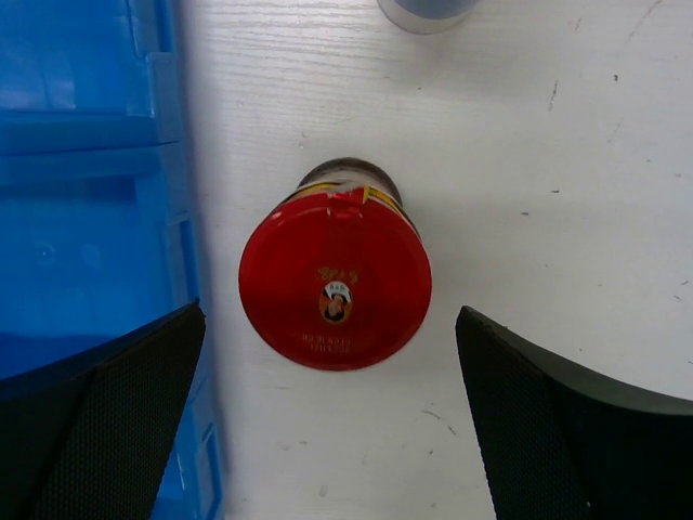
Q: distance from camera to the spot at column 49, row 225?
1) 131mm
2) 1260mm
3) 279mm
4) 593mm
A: 3
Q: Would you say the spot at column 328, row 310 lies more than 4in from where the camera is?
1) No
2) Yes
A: 2
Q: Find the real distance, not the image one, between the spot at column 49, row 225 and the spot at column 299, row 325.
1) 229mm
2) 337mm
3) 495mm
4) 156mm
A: 1
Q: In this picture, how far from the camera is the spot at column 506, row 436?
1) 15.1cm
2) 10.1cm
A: 2
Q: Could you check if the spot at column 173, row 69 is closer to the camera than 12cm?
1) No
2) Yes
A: 1
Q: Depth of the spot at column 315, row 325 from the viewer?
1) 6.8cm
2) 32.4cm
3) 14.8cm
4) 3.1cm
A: 3
